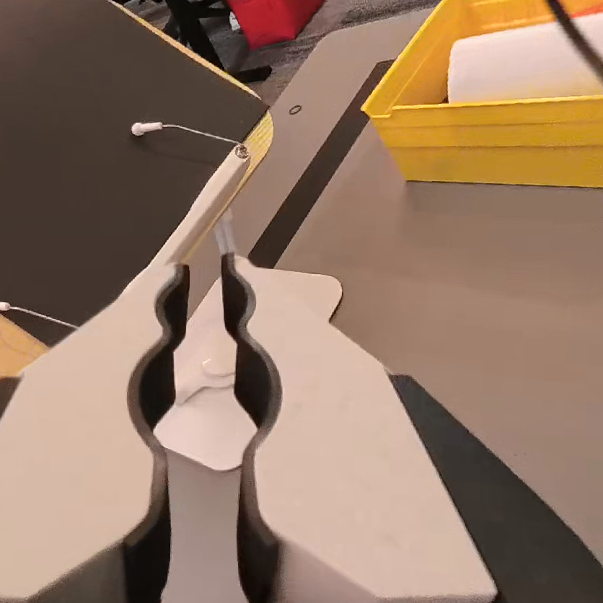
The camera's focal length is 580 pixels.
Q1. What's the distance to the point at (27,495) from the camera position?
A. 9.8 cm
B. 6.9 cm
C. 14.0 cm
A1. B.

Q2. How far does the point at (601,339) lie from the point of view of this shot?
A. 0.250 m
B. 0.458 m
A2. B.

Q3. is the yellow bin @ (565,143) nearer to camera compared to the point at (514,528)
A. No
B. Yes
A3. A.

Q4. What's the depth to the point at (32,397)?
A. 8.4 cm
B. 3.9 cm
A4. A.

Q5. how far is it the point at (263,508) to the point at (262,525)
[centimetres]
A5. 0.3 cm

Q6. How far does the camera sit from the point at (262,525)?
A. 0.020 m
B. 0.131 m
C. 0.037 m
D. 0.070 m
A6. D.

